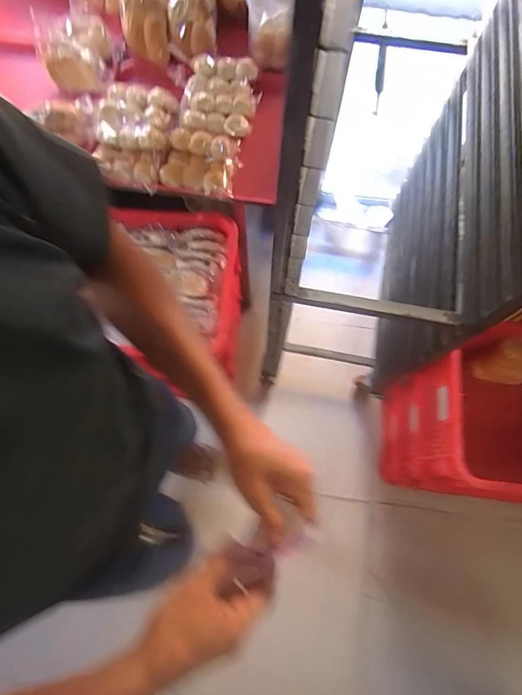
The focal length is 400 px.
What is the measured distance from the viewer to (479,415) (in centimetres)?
101.7

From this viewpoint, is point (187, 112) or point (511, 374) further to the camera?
point (511, 374)

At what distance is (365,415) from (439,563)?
473 mm

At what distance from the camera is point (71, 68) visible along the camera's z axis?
2.652 ft

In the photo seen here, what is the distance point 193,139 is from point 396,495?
3.758ft

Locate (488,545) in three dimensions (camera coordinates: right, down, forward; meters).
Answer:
(0.721, 0.631, 1.265)

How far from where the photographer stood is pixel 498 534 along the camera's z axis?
130.4cm

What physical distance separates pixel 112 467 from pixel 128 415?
47 millimetres

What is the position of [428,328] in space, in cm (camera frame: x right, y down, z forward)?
(34.3, -4.0, 81.7)

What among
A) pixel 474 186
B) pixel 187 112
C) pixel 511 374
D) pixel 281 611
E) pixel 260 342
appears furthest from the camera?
pixel 260 342

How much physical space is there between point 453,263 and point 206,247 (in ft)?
2.365

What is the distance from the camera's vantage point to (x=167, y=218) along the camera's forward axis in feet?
3.325

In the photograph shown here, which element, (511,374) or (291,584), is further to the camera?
(291,584)

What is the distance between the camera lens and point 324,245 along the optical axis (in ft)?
5.320

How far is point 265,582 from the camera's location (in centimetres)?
36.9

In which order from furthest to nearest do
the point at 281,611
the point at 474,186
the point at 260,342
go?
the point at 260,342 > the point at 281,611 > the point at 474,186

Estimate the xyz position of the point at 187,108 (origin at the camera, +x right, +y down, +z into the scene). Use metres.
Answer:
(-0.139, -0.448, 0.748)

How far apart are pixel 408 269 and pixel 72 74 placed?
1023 mm

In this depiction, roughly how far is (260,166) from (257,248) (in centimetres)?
71.5

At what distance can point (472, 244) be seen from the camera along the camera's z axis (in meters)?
1.113

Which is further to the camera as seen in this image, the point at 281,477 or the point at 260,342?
the point at 260,342

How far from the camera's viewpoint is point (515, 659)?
1196 millimetres

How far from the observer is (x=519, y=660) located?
3.929ft
